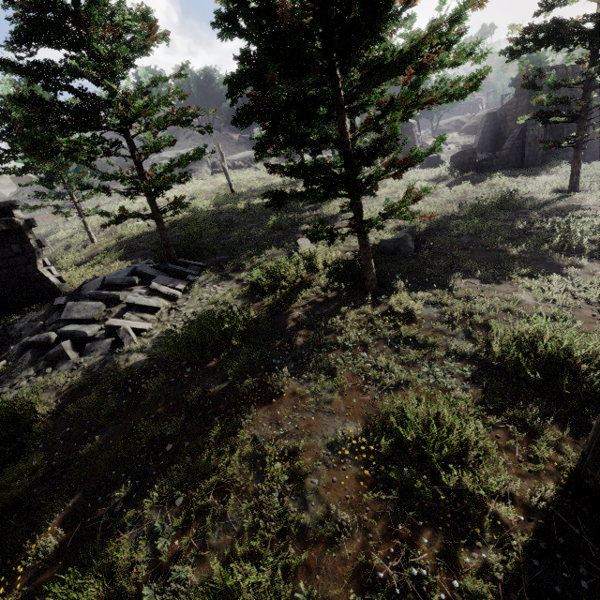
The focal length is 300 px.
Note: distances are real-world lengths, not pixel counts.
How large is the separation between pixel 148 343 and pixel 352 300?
593 cm

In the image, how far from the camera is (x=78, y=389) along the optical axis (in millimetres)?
7766

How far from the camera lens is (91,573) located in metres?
3.73

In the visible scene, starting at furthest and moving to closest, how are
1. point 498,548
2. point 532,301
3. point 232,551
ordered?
point 532,301 → point 232,551 → point 498,548

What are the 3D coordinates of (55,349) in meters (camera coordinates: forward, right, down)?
(8.98, -7.31, 1.47)

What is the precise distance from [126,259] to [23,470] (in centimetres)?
1252

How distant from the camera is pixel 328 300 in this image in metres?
8.62

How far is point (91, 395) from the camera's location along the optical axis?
7051 millimetres

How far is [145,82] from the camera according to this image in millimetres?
73812

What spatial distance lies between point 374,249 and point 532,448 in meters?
8.36

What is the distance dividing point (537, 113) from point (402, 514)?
18.0 m

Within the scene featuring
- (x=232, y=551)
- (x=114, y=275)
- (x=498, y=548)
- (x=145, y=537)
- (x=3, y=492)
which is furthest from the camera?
(x=114, y=275)

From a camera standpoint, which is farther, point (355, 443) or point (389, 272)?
point (389, 272)

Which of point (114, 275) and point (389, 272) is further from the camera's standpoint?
point (114, 275)

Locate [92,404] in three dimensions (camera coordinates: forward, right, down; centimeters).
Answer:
(697, -482, 243)

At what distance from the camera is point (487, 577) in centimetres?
323

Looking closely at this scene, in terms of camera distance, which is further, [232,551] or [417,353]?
[417,353]

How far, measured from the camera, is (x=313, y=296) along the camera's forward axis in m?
8.95

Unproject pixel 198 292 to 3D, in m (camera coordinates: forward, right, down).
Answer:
(10.83, -3.67, -0.29)

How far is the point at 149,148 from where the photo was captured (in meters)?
11.1

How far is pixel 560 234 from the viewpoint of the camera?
9.48 metres

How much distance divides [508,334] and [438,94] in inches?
212

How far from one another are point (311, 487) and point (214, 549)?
4.83 ft
